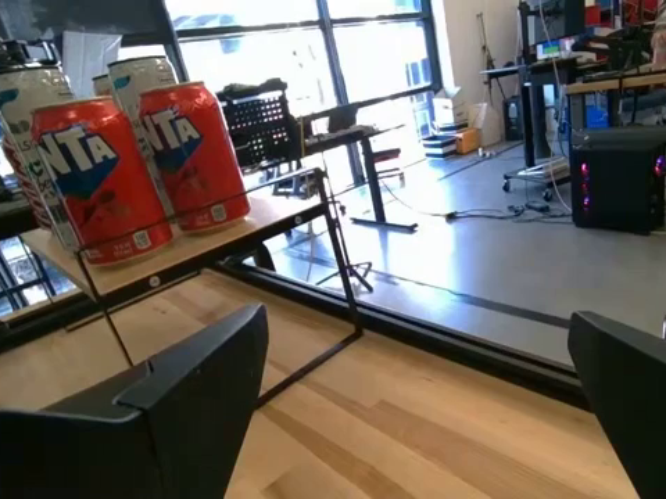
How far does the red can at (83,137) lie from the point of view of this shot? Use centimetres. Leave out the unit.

31.1

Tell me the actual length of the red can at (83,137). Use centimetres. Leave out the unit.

11.6

